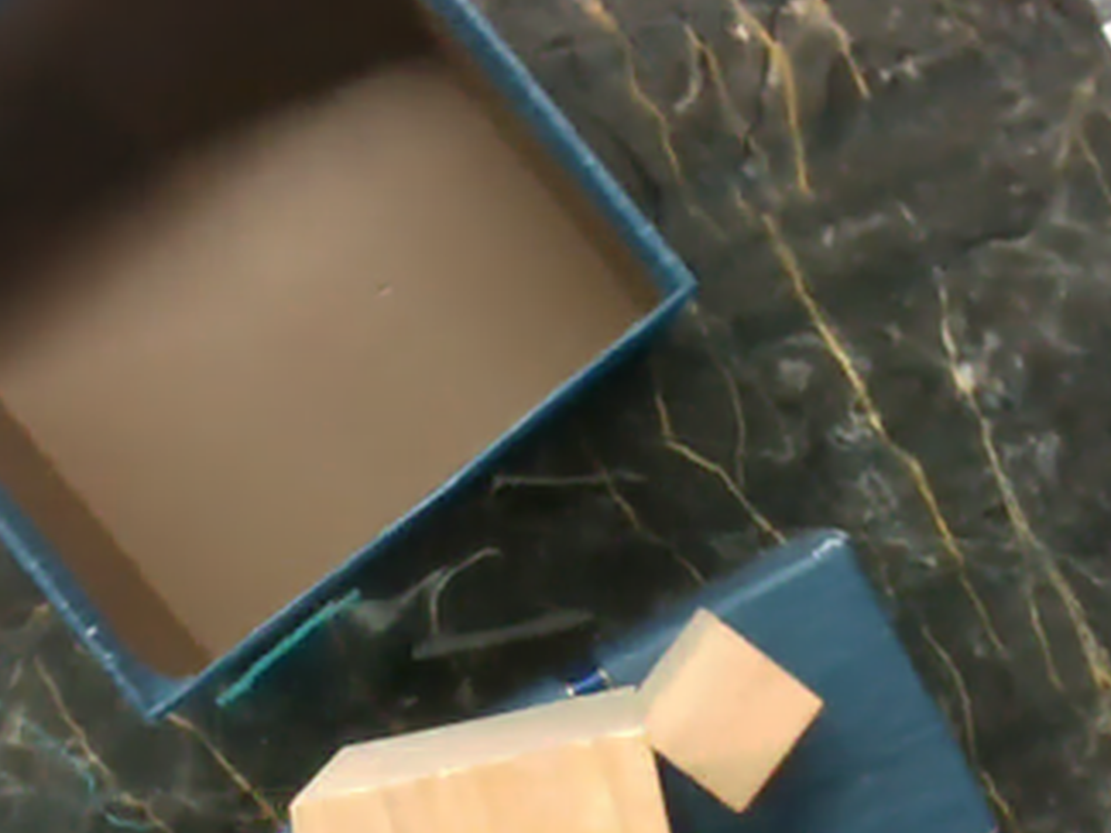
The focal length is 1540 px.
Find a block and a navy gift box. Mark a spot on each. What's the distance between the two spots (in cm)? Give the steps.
Block: pixel (728, 711), depth ≈ 32.5 cm
Navy gift box: pixel (210, 241), depth ≈ 38.5 cm
Gap across the image ≈ 16.3 cm
Depth gap = 38.5 − 32.5 = 6.0 cm
Straight-line distance = √(gap across the image² + depth gap²) = √(16.3² + 6.0²) = 17.4 cm
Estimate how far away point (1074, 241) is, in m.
0.390
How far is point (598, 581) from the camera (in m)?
0.388
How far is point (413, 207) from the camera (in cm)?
38.6
